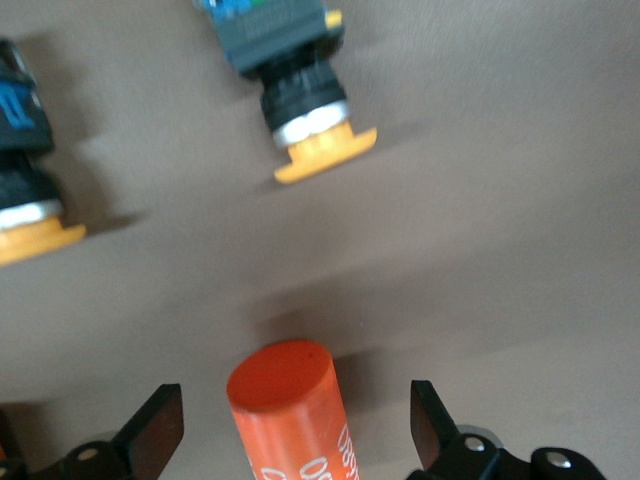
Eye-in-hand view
Operator: So how far away from us is point (388,214) in this picture?
Robot: roughly 16.2 cm
Operator: So how far away from us is point (369,367) in this picture?
Robot: roughly 18.6 cm
Operator: So how far away from us is point (366,96) in this picture?
Robot: roughly 14.8 cm
